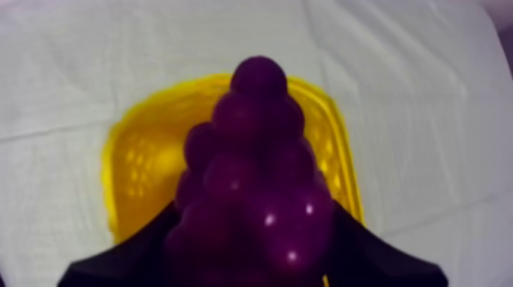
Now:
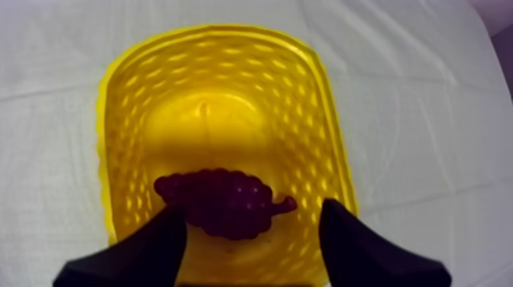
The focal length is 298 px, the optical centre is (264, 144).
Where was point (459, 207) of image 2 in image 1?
[466, 222]
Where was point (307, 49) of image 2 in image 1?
[322, 95]
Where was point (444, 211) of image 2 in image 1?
[452, 227]
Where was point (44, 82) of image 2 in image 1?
[43, 122]
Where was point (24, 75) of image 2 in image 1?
[21, 114]
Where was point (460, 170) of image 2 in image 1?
[468, 185]
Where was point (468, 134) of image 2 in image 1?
[477, 147]
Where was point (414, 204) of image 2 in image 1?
[423, 225]
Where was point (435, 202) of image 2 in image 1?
[443, 220]
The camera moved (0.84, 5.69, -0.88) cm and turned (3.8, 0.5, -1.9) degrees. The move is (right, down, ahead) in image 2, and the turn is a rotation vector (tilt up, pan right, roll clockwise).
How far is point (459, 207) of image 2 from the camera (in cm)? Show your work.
Same point in image 1: (466, 222)
Lens distortion: too large to triangulate
Estimated depth ≈ 35.9 cm
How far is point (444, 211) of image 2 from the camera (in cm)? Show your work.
Same point in image 1: (452, 227)
Lens distortion: too large to triangulate
Estimated depth ≈ 35.1 cm
